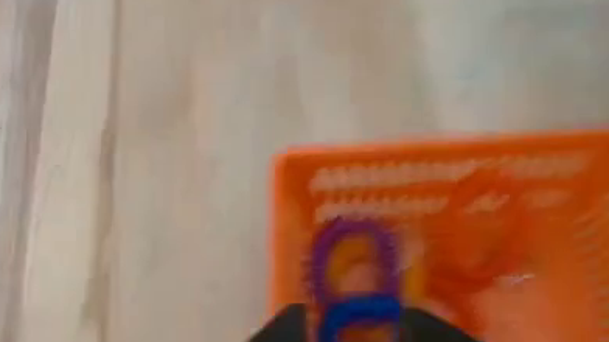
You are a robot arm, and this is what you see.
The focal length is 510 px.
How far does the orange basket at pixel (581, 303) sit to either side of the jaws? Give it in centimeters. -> 12.0 to the right
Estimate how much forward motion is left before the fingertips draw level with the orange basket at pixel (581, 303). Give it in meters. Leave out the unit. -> 0.113
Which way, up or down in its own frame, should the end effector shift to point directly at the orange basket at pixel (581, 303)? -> down
